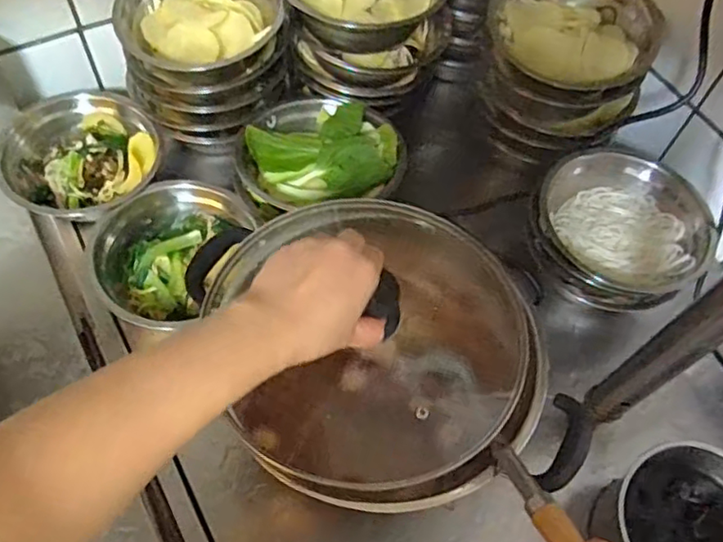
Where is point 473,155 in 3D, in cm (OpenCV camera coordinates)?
(14.5, -14.6, 83.1)

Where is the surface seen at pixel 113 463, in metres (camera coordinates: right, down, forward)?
(-0.115, 0.089, 0.265)

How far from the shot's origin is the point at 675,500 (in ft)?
1.848

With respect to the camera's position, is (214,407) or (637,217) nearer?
(214,407)

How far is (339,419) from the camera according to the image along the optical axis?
0.512 m

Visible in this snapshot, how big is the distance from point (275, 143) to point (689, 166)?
0.516m

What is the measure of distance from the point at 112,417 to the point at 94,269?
0.451 metres

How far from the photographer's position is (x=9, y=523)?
0.740ft

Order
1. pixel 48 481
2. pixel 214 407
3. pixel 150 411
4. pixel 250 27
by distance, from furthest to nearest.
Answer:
pixel 250 27 → pixel 214 407 → pixel 150 411 → pixel 48 481

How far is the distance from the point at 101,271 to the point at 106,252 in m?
0.023

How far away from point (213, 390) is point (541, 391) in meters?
0.294

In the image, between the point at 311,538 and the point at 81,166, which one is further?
the point at 81,166

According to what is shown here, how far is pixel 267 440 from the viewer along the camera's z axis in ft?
1.575

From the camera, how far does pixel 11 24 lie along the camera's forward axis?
29.48 inches

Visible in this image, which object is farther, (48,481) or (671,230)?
(671,230)

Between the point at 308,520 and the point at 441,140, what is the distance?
1.773 feet

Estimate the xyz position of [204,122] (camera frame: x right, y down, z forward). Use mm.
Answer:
(-197, -180, 772)

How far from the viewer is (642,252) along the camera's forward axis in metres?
0.717

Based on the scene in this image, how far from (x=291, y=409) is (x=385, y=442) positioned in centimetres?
8.6

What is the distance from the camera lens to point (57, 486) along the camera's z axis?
0.797 feet

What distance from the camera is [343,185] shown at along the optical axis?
0.715m

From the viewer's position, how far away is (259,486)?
23.36 inches

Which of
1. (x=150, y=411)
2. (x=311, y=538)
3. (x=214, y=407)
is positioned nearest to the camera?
(x=150, y=411)
